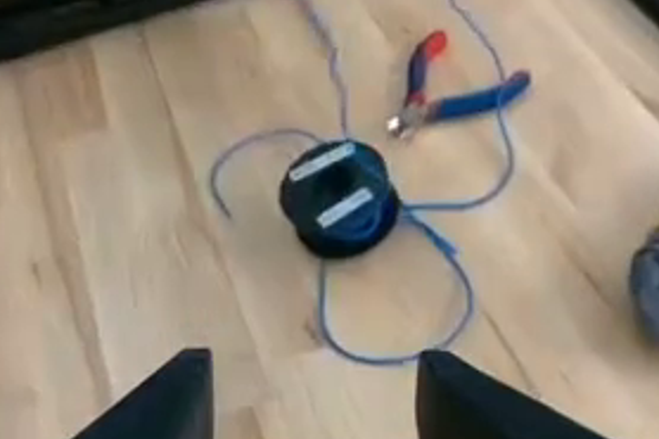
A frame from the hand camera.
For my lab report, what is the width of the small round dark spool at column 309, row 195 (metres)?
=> 0.063 m
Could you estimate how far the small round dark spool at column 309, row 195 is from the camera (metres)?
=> 0.455 m
